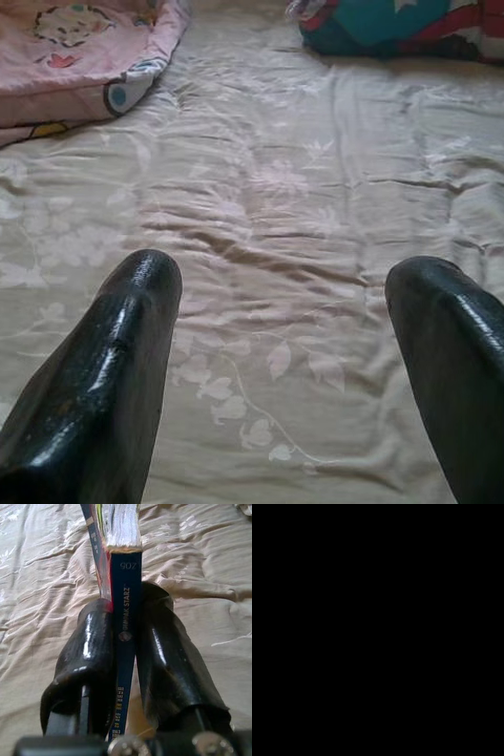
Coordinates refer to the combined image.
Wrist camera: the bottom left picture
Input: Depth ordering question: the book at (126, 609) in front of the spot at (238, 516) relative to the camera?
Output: yes
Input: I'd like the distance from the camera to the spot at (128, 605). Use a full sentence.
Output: The distance from the camera to the spot at (128, 605) is 7.3 cm.
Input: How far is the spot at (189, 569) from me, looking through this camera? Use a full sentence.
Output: Along the camera's viewing axis, the spot at (189, 569) is 41.6 cm out.
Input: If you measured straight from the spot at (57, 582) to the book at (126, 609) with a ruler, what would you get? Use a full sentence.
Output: The straight-line distance between the spot at (57, 582) and the book at (126, 609) is 44.3 cm.
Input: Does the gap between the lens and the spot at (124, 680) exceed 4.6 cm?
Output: yes
